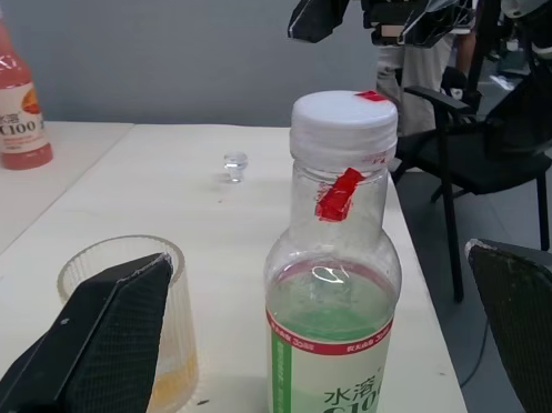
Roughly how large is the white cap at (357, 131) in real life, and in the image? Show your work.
Actual span ≈ 3.7 cm
Edges: (291, 131), (395, 131)
Span in the image = 395 − 291 = 104 px
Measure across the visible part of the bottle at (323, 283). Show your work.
Actual span ≈ 5.8 cm
Edges: (266, 283), (400, 283)
Span in the image = 400 − 266 = 134 px
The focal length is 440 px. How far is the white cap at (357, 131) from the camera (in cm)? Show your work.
Depth = focal length × actual span ÷ span in the image = 440 × 3.7 ÷ 104 = 15.7 cm
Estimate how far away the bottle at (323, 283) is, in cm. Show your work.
Depth = focal length × actual span ÷ span in the image = 440 × 5.8 ÷ 134 = 19.0 cm
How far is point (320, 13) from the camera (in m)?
0.33
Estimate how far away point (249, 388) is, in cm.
28.5
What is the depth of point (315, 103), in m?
0.16
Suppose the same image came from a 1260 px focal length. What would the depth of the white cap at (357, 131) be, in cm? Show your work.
Depth = focal length × actual span ÷ span in the image = 1260 × 3.7 ÷ 104 = 44.8 cm
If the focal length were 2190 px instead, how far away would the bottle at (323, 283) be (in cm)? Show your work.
Depth = focal length × actual span ÷ span in the image = 2190 × 5.8 ÷ 134 = 94.8 cm
